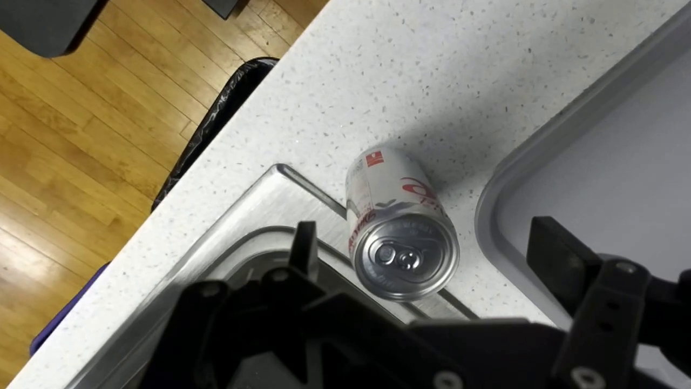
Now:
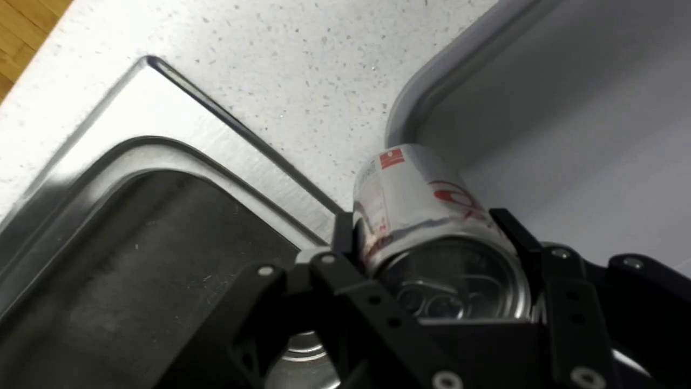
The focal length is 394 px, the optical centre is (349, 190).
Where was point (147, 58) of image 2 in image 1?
[276, 165]
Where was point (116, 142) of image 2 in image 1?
[244, 232]
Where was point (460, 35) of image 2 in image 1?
[534, 135]
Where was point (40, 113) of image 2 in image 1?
[186, 211]
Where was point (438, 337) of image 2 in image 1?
on the gripper
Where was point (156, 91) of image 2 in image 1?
[281, 191]
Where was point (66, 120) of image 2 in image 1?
[206, 216]
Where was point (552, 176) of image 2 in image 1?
[618, 244]
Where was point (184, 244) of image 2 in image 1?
hidden
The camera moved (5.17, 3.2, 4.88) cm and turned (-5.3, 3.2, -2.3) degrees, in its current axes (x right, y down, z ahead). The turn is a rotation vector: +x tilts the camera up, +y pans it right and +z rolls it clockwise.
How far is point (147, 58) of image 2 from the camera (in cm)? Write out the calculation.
Same point in image 1: (276, 165)
Lens distortion: small
Without the rotation = (276, 165) rotated by (5.3, -3.2, 2.3) degrees = (254, 124)
Shift in x = 254 - 147 = 107 px
Pixels from centre = 254 - 349 = -95 px
Depth = (focal length * move right - pixels from centre * move ahead) / shift = (394 * 5.17 - (-95) * 4.88) / 107 = (2036.98 - (-463.6)) / 107 = 2500.58 / 107 = 23.4 cm
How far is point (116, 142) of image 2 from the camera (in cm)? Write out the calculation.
Same point in image 1: (244, 232)
Lens distortion: small
Without the rotation = (244, 232) rotated by (5.3, -3.2, 2.3) degrees = (220, 191)
Shift in x = 220 - 116 = 104 px
Pixels from centre = 220 - 349 = -129 px
Depth = (focal length * move right - pixels from centre * move ahead) / shift = (394 * 5.17 - (-129) * 4.88) / 104 = (2036.98 - (-629.52)) / 104 = 2666.5 / 104 = 25.6 cm
